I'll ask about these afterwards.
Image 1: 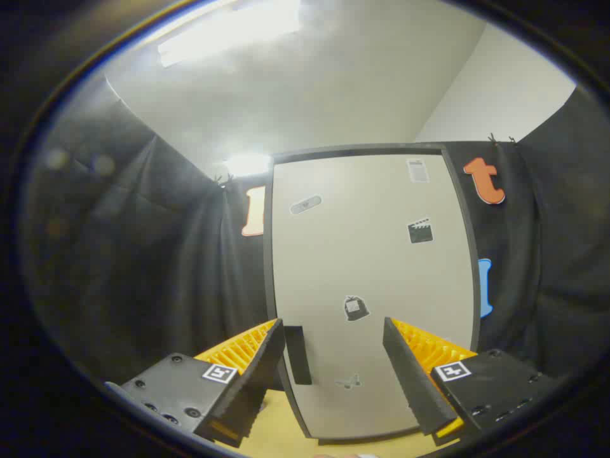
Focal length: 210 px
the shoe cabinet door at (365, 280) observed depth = 28 cm
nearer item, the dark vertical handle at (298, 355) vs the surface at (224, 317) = the dark vertical handle at (298, 355)
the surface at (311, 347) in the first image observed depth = 26 cm
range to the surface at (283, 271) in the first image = 31 cm
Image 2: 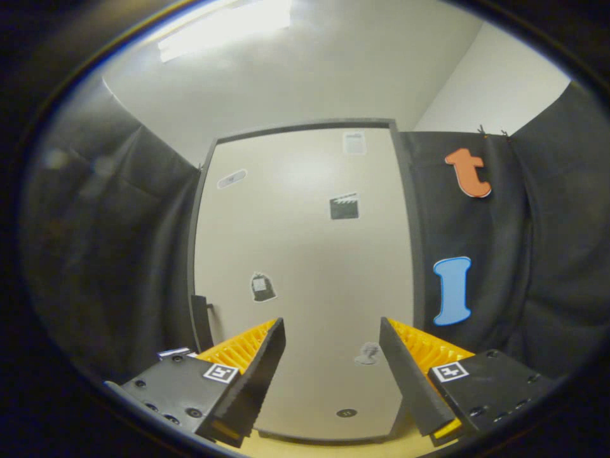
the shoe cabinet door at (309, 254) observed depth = 30 cm
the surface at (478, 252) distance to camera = 55 cm
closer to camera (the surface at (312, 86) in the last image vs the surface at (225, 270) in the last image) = the surface at (225, 270) in the last image
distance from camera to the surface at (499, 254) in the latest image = 50 cm
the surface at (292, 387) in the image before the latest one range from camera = 24 cm
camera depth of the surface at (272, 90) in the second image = 133 cm
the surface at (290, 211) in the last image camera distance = 32 cm
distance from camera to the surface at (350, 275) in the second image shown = 28 cm
